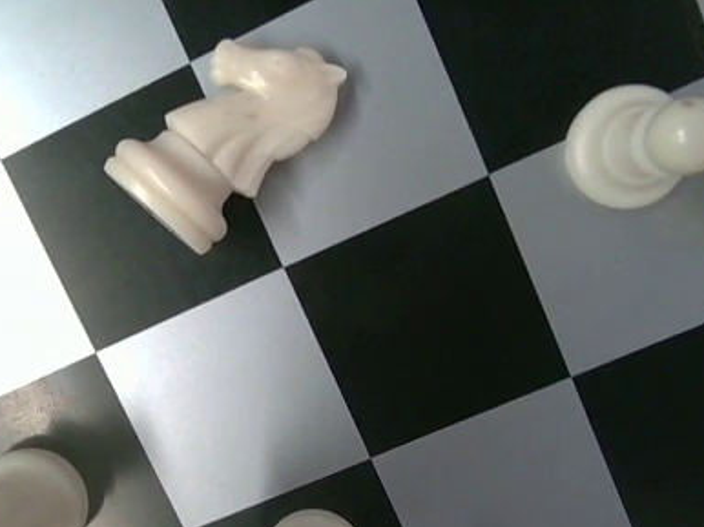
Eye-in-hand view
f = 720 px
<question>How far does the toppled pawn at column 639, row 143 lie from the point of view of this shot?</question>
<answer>9.3 cm</answer>
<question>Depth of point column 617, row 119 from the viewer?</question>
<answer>9.6 cm</answer>
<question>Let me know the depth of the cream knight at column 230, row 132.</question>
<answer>9.2 cm</answer>
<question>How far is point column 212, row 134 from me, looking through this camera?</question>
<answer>9.1 cm</answer>
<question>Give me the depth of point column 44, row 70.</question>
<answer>10.2 cm</answer>
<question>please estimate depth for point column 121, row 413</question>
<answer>10.6 cm</answer>
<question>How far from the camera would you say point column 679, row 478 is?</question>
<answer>10.7 cm</answer>
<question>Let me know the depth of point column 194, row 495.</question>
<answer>10.7 cm</answer>
